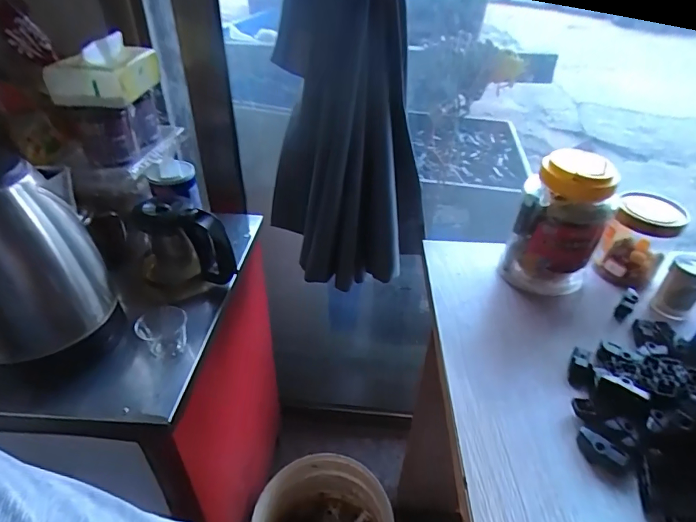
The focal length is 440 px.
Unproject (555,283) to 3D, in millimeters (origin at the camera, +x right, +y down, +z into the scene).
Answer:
(275, 30, 565)

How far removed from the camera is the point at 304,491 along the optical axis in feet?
3.28

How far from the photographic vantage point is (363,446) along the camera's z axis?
1.21 meters

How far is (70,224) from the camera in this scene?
1.595 ft

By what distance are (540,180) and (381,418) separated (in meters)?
0.89

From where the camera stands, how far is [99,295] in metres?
0.53

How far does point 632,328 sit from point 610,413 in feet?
0.50

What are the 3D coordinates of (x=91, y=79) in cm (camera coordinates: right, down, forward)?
(-30.0, -21.4, 53.9)

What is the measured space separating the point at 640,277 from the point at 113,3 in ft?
2.61

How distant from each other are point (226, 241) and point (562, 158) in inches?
16.84

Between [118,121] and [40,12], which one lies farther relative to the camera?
[40,12]

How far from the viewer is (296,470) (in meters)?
0.95

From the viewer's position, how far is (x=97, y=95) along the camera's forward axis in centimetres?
55.0

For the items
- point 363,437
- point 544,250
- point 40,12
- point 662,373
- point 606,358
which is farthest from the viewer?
point 363,437

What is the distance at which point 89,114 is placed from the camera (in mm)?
560

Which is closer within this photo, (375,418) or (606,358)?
(606,358)

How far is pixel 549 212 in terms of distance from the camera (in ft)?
1.66

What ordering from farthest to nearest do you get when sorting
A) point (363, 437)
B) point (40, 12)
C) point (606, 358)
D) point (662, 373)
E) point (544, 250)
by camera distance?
point (363, 437)
point (40, 12)
point (544, 250)
point (606, 358)
point (662, 373)

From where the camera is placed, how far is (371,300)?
130.7cm

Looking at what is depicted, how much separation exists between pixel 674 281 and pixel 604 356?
0.15 m

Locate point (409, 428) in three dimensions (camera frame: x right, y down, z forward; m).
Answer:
(0.173, 0.459, 1.193)

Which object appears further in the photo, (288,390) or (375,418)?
(288,390)

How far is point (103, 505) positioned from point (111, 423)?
245 millimetres
